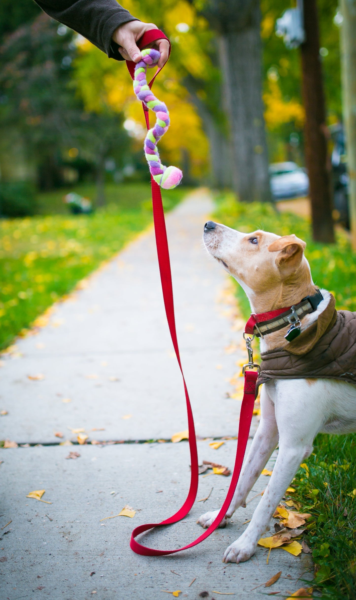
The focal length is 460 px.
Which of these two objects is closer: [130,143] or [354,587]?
[354,587]

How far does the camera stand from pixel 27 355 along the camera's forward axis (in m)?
4.92

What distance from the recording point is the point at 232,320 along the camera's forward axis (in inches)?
225

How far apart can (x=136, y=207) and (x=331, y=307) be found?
26070mm

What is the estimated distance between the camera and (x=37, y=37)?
1759 cm

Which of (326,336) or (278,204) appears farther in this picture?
(278,204)

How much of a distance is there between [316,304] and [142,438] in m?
1.66

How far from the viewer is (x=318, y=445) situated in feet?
9.53

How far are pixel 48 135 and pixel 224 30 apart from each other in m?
13.5

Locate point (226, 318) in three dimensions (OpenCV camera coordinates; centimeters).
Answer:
(61, 23, 584)

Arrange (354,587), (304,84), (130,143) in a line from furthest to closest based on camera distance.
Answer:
(130,143), (304,84), (354,587)

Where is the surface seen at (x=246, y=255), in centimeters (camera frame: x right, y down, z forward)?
(36, -23, 241)

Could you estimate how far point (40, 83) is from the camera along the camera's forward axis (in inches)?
818

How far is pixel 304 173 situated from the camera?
1011 inches

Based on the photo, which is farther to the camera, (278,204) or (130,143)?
(130,143)

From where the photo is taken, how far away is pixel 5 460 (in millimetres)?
3059

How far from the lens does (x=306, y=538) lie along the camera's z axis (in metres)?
2.24

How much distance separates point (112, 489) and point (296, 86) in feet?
61.3

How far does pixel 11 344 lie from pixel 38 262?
4287 millimetres

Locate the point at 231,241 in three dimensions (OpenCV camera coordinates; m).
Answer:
(0.29, -0.32, 2.51)

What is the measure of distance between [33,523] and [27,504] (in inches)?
7.1

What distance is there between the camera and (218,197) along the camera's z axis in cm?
2345

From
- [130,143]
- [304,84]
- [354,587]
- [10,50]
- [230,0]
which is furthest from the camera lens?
[130,143]
